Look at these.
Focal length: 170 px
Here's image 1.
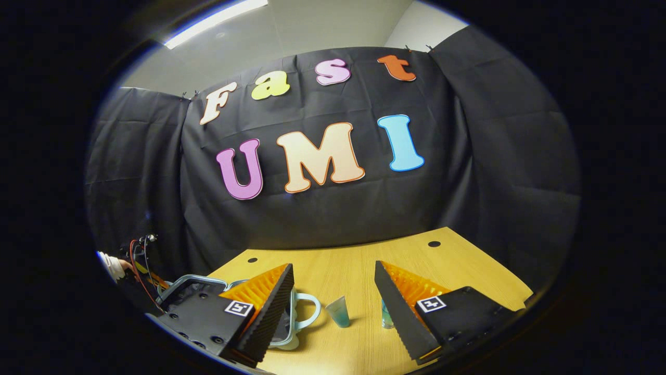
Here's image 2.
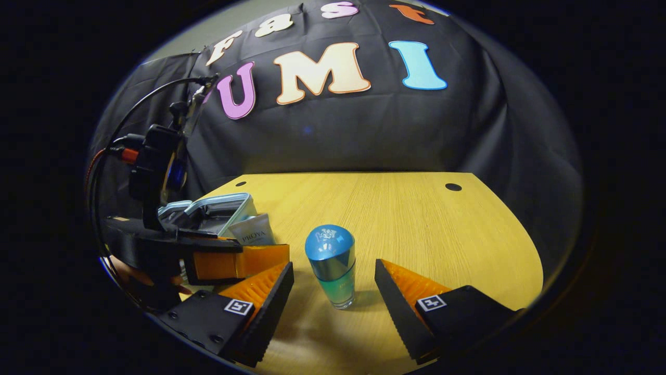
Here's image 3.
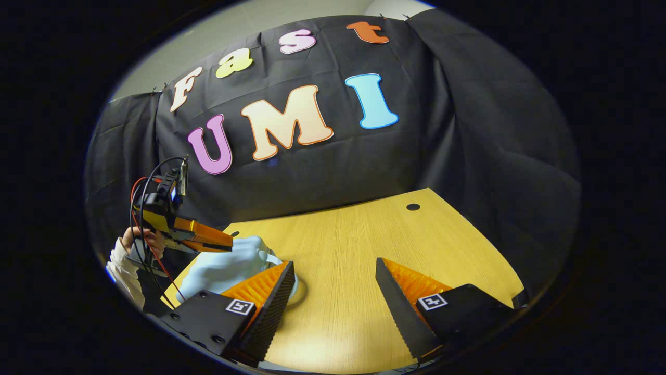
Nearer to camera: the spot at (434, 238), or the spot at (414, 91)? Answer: The spot at (434, 238).
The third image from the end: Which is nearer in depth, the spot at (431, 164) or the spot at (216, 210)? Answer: The spot at (431, 164).
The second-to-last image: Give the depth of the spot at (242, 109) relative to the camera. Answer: 68.9 centimetres.
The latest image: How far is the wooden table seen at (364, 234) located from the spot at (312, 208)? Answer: 35.5 centimetres.
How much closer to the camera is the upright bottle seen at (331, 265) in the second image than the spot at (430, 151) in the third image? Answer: 58.0 centimetres.
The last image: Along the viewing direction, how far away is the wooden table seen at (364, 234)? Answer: 58.5 centimetres.
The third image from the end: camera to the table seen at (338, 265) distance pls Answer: 65.6 centimetres.
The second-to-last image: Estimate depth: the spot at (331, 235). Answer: 12.9 centimetres.
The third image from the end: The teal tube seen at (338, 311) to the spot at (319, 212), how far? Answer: 59.6 centimetres.
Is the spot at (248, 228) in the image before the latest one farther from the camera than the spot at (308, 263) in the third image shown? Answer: Nope.
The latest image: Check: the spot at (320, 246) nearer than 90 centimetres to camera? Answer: Yep.
